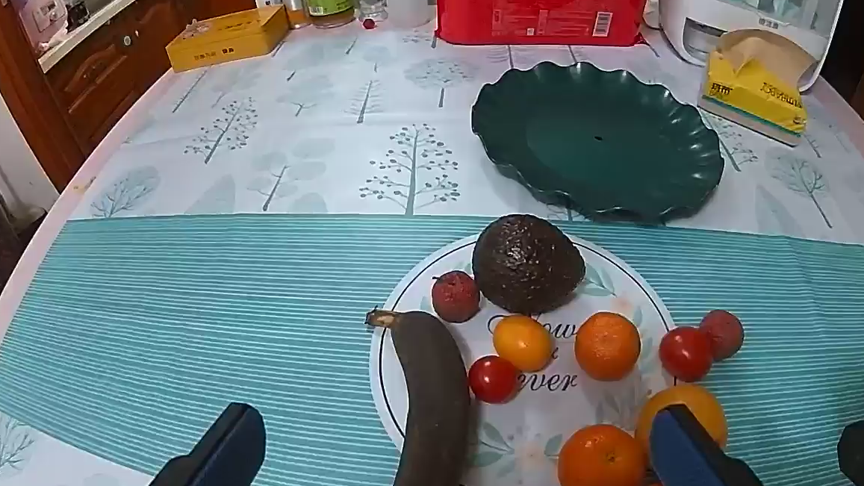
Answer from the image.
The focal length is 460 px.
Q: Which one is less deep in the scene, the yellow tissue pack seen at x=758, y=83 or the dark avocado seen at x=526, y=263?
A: the dark avocado
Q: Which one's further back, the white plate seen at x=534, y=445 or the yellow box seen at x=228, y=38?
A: the yellow box
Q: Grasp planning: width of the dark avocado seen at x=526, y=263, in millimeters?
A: 69 mm
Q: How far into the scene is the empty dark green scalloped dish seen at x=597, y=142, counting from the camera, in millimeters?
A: 403 mm
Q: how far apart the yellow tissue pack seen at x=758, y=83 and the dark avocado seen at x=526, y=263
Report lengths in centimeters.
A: 40 cm
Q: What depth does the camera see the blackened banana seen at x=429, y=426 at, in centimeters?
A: 23 cm
